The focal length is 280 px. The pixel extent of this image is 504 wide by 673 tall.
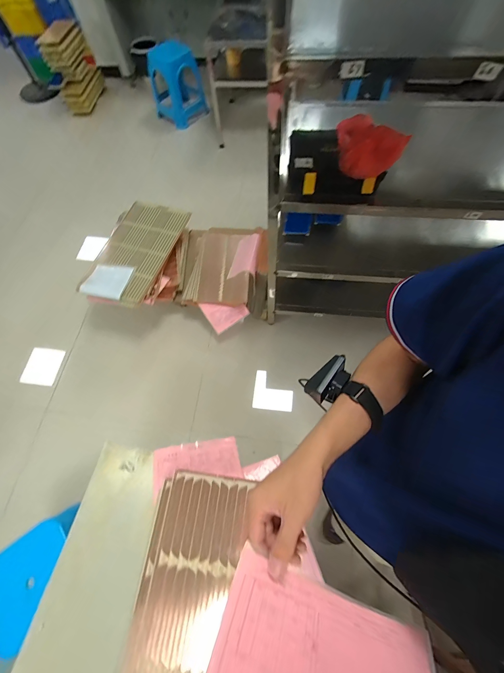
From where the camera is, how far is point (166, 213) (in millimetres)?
1589

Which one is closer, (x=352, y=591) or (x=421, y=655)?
(x=421, y=655)

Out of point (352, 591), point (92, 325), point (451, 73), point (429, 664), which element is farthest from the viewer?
point (92, 325)

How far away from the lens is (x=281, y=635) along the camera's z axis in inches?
10.72

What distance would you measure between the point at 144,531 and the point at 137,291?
1.092m

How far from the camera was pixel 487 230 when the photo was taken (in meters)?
1.282

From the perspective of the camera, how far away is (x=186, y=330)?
174.4 centimetres

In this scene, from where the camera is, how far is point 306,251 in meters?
1.317

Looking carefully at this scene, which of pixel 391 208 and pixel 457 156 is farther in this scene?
pixel 457 156

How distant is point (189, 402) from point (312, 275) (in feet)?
3.579

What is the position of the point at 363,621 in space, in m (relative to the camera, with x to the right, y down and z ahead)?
(0.117, 0.299, 0.296)

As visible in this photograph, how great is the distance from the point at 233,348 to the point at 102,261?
935 millimetres

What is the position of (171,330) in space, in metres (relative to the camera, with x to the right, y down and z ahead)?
(-0.490, -0.037, 1.714)

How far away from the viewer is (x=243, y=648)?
25.7 cm

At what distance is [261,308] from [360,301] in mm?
517

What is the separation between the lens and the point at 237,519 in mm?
586

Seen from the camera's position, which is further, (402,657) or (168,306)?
(168,306)

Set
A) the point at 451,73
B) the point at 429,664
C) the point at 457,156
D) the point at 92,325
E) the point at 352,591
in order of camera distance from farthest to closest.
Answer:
the point at 92,325 > the point at 352,591 > the point at 457,156 > the point at 451,73 > the point at 429,664

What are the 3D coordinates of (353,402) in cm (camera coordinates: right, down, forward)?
(13.1, 8.5, 36.3)

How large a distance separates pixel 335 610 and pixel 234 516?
0.327 meters

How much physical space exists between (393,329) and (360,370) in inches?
3.63

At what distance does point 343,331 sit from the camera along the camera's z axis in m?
1.606

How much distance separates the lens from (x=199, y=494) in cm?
61.4
